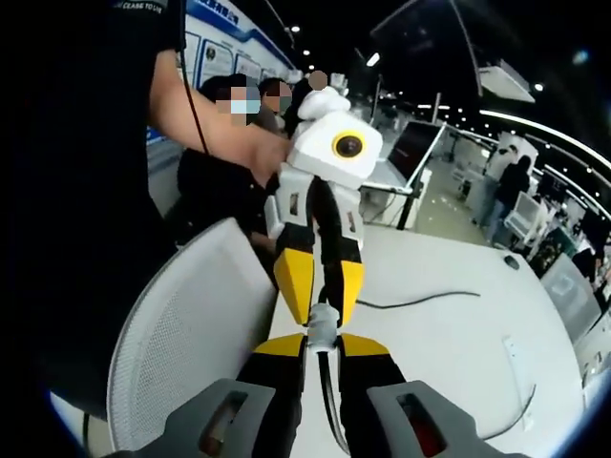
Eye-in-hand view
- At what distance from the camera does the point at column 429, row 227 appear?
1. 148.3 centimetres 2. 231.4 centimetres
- 2
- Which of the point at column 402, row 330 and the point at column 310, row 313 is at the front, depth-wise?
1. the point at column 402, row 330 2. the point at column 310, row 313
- 2
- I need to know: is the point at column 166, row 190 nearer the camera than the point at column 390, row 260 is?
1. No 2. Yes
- 1
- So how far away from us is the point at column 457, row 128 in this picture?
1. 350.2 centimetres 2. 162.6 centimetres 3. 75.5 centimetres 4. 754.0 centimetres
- 1
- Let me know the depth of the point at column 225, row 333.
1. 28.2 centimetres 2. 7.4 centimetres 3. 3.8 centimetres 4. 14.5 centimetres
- 1
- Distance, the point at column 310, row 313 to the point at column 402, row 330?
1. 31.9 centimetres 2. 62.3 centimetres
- 1
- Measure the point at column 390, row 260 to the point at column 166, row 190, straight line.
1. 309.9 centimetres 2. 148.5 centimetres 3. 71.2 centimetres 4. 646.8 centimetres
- 2
